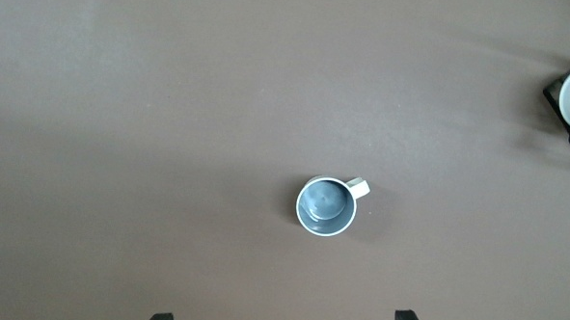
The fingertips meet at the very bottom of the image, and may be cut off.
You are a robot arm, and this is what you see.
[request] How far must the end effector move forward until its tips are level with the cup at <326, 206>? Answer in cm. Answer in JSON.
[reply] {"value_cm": 43.5}
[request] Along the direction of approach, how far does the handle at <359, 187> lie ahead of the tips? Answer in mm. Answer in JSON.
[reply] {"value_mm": 392}
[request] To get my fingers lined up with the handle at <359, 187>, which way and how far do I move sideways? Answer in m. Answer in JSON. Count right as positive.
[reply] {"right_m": 0.086}
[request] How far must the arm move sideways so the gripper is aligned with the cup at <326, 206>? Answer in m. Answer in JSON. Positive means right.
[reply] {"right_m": 0.040}
